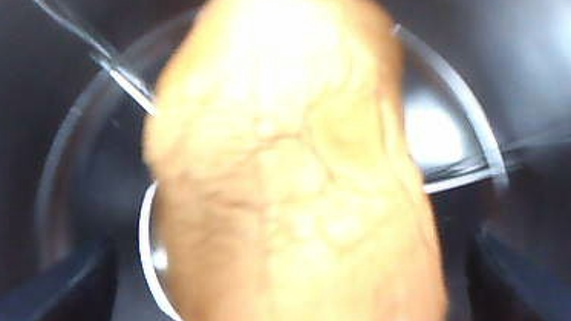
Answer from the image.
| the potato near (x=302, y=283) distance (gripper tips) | 15 millimetres |
